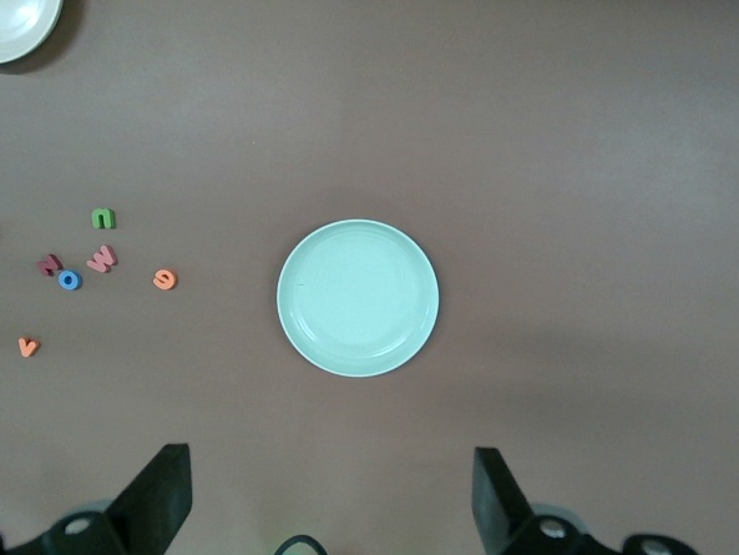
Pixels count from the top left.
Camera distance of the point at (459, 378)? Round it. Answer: It's 25 inches away.
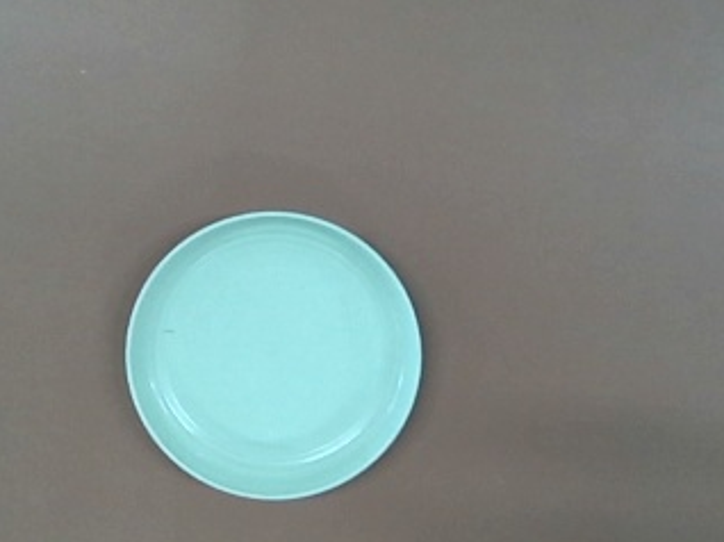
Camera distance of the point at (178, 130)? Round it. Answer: It's 23 inches away.
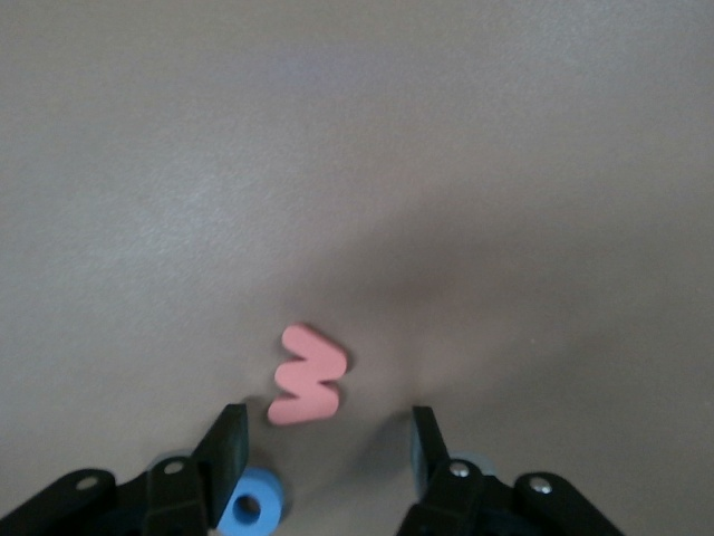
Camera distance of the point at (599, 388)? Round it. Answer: It's 6 inches away.
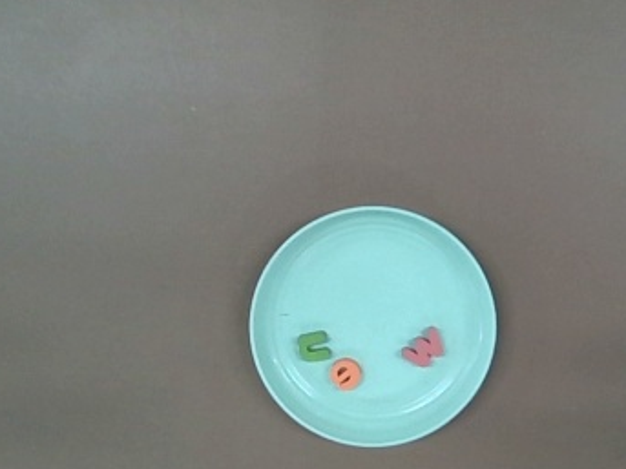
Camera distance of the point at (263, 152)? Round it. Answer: It's 23 inches away.
